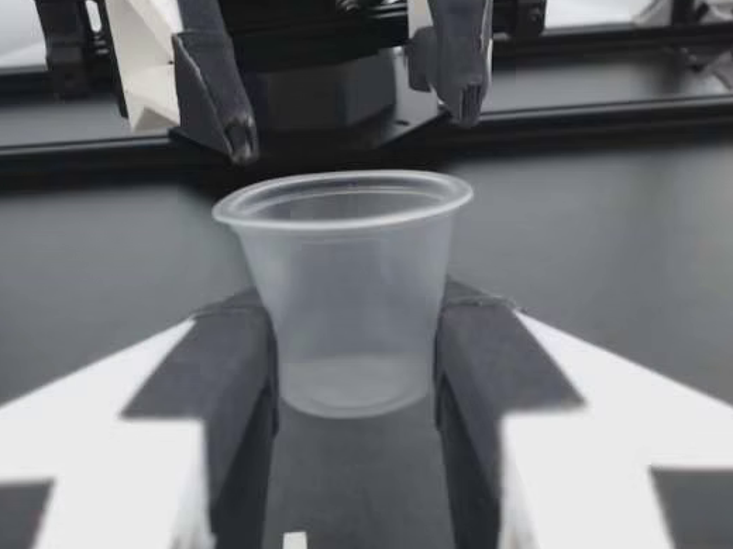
more distant: the spot at pixel (x=21, y=57) or the spot at pixel (x=14, y=223):
The spot at pixel (x=21, y=57)
more distant: the spot at pixel (x=560, y=251) or the spot at pixel (x=429, y=455):
The spot at pixel (x=560, y=251)
more distant: the spot at pixel (x=167, y=176) or the spot at pixel (x=95, y=313):
The spot at pixel (x=167, y=176)
the spot at pixel (x=544, y=124) range from camera:
613 mm
